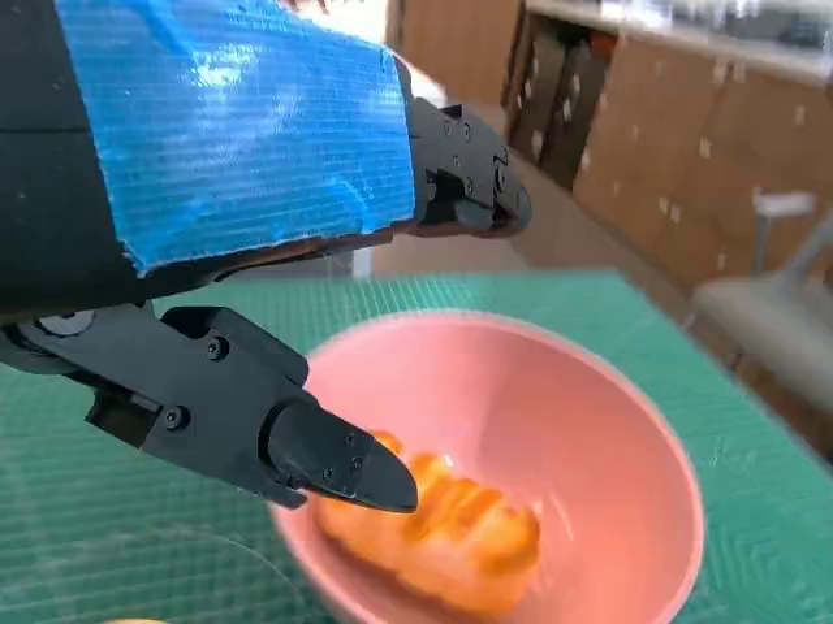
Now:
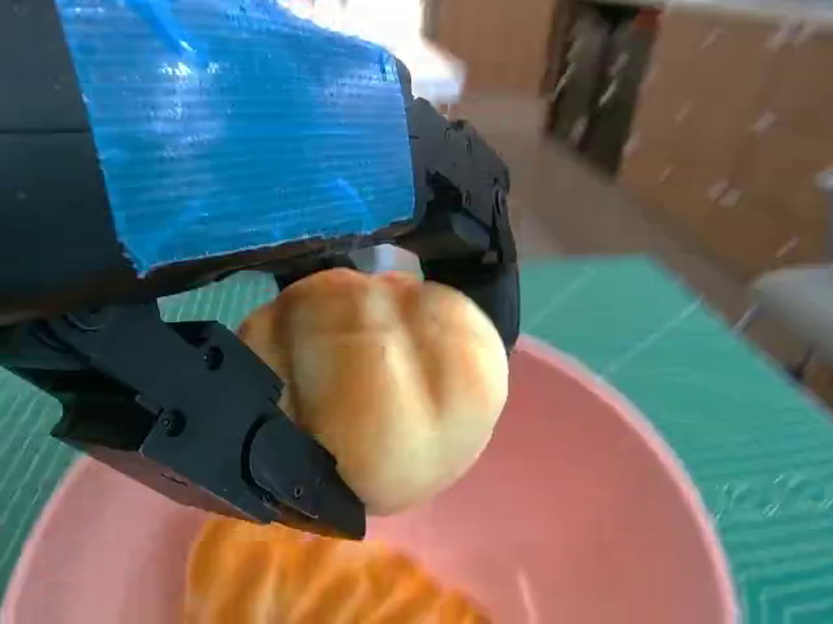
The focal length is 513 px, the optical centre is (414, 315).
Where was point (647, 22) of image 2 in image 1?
[602, 46]
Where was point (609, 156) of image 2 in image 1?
[567, 170]
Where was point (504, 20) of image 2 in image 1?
[469, 33]
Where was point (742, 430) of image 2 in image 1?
[695, 410]
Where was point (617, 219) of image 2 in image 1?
[574, 228]
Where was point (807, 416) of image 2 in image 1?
[741, 399]
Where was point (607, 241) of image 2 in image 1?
[565, 249]
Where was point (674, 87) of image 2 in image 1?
[628, 109]
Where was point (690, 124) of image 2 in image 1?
[641, 144]
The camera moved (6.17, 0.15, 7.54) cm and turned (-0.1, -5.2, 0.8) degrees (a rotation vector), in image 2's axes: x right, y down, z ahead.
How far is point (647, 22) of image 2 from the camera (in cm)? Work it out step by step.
Match in image 1: (602, 46)
Lens distortion: small
With the camera's turn undone = (602, 46) rotated by (0.1, 5.2, -0.8) degrees = (653, 31)
Parallax in y = 31 - 22 = 9 px, too small to triangulate
Depth: about 203.1 cm
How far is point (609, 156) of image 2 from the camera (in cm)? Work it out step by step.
Match in image 1: (567, 170)
Lens distortion: small
With the camera's turn undone = (567, 170) rotated by (0.1, 5.2, -0.8) degrees = (617, 162)
Parallax in x = 617 - 609 = 8 px, too small to triangulate
Depth: about 233.5 cm
